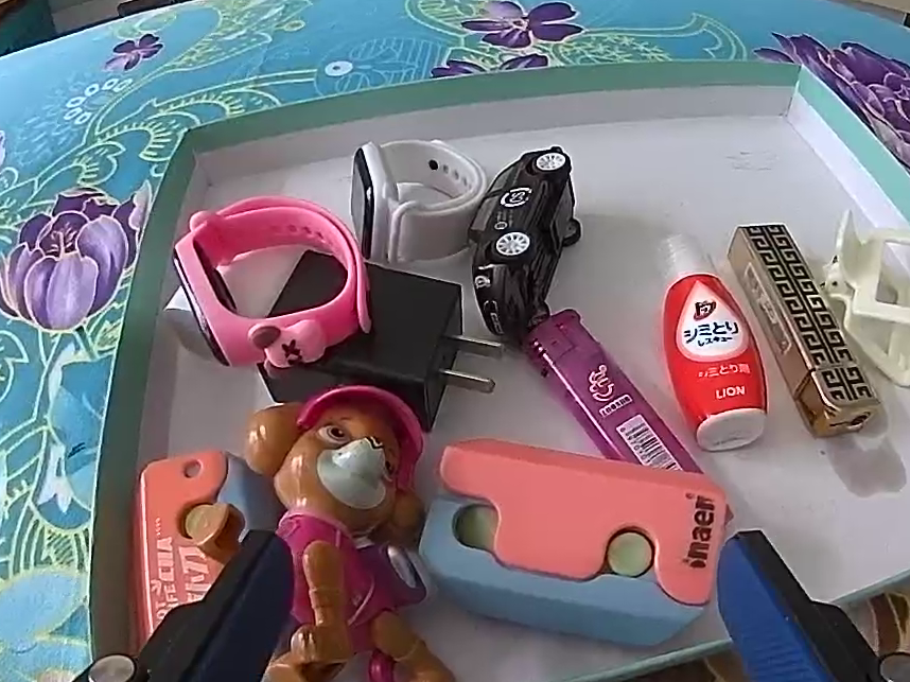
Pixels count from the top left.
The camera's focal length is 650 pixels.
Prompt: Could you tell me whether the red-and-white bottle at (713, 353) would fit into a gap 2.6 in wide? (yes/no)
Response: yes

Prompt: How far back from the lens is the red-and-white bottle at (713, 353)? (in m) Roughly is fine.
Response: 0.18

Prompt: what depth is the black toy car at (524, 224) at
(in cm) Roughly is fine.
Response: 20

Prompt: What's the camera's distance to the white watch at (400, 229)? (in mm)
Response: 204

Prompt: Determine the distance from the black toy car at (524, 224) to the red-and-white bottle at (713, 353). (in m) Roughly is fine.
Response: 0.07

